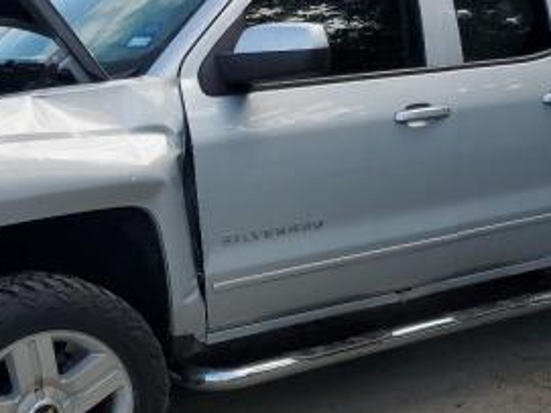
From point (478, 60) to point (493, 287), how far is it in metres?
1.81

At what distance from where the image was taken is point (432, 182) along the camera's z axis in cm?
413

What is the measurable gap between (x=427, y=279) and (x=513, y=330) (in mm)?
1412

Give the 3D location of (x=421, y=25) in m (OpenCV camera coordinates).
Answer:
(0.59, -0.73, 4.21)

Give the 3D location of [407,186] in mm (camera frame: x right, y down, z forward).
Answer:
(514, -78, 4048)

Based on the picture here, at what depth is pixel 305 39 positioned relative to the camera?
3487 mm

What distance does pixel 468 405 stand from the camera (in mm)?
4432

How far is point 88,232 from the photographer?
11.6 ft

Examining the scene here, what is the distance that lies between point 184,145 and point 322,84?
2.15ft

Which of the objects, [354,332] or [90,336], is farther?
[354,332]

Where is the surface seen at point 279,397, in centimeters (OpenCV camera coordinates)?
(2, 85, 454)

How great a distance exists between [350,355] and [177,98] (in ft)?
3.91

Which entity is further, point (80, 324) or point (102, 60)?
point (102, 60)

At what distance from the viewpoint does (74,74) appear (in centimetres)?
352

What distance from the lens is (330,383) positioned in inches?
185

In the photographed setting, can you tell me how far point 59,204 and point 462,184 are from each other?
177cm

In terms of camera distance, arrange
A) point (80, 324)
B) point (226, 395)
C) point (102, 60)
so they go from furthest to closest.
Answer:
point (226, 395) → point (102, 60) → point (80, 324)

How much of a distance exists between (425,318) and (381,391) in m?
0.39

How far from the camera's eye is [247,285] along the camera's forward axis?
3.66 m

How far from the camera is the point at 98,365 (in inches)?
129

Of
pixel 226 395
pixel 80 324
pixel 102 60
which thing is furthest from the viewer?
pixel 226 395

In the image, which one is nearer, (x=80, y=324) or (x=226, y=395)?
(x=80, y=324)

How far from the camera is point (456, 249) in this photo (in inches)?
168
